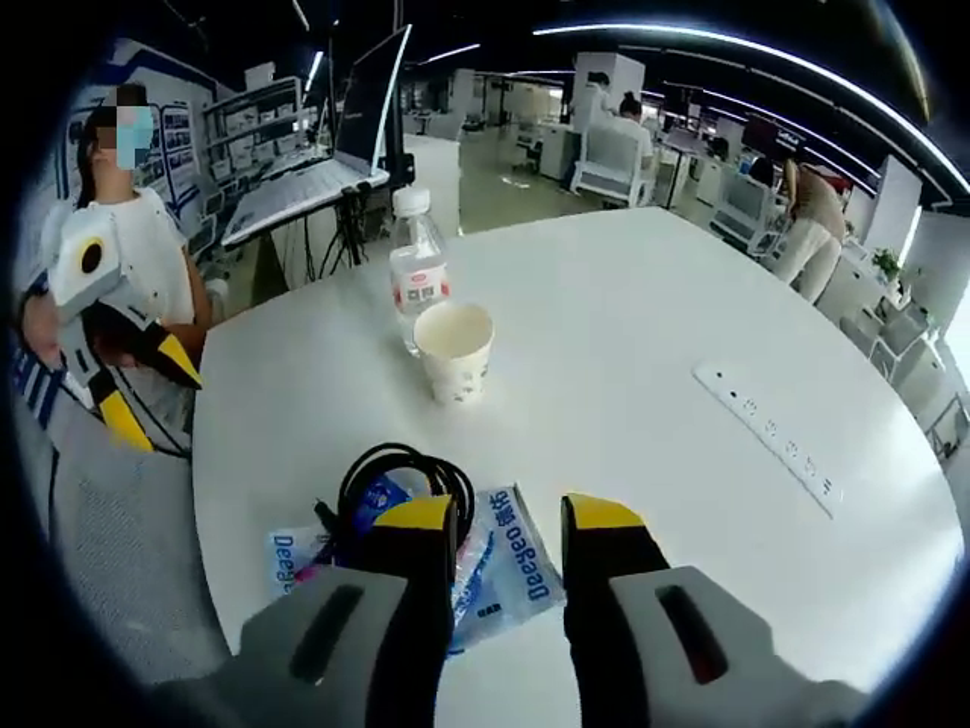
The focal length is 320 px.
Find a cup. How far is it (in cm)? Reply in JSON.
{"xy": [452, 332], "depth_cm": 29.0}
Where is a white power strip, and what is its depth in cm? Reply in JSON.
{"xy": [719, 382], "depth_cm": 33.1}
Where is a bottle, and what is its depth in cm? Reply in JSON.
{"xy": [419, 272], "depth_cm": 26.7}
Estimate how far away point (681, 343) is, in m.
0.383
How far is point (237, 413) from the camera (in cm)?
26.6
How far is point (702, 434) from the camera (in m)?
0.280
